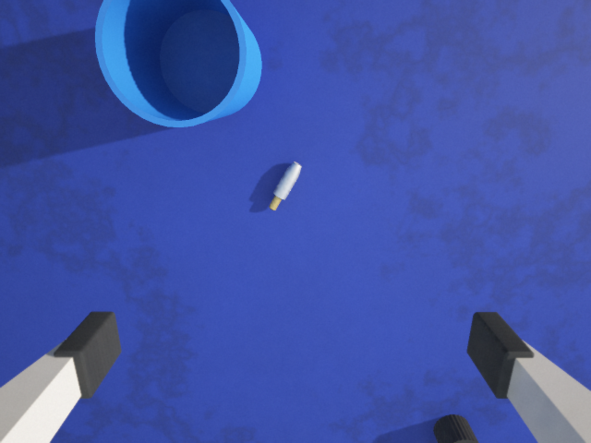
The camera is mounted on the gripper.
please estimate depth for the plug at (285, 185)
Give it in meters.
0.258
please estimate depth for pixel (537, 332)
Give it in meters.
0.305
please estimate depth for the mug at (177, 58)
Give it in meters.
0.239
